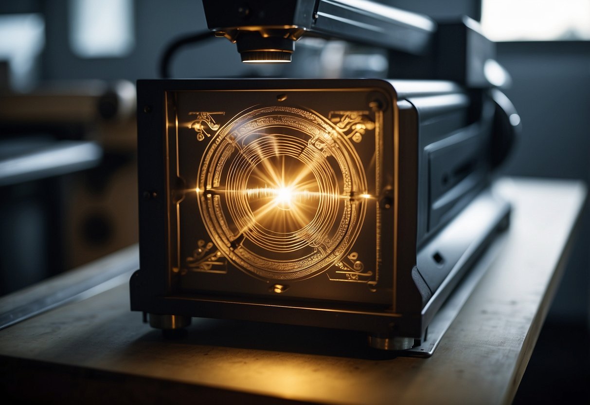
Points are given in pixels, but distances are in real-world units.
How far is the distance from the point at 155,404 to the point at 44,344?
165mm

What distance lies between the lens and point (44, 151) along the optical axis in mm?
1883

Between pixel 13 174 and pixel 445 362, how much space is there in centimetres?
133

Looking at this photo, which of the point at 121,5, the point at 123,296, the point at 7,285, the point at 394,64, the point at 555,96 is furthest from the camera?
the point at 121,5

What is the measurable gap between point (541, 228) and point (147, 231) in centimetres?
88

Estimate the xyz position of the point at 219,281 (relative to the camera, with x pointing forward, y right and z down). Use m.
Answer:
(0.70, -0.08, 0.08)

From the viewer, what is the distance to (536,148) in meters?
2.49

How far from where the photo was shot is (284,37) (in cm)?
64

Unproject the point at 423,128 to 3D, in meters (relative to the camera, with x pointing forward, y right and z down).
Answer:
(0.71, 0.14, -0.08)

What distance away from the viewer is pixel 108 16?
348 cm

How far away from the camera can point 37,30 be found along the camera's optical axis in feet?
12.0

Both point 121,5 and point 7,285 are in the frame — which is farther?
point 121,5

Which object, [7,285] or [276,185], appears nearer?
[276,185]

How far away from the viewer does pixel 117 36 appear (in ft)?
11.6

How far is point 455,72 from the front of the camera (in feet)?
3.66

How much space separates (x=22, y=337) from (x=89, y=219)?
1485 mm

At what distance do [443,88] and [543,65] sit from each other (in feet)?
5.78

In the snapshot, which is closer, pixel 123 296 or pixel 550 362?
pixel 123 296

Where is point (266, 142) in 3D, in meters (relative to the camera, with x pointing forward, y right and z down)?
(0.66, -0.03, -0.06)

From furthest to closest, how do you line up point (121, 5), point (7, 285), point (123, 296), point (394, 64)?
1. point (121, 5)
2. point (7, 285)
3. point (394, 64)
4. point (123, 296)

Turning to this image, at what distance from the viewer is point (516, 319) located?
77cm

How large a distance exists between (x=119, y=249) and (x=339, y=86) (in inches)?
63.8

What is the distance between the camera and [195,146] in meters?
0.69
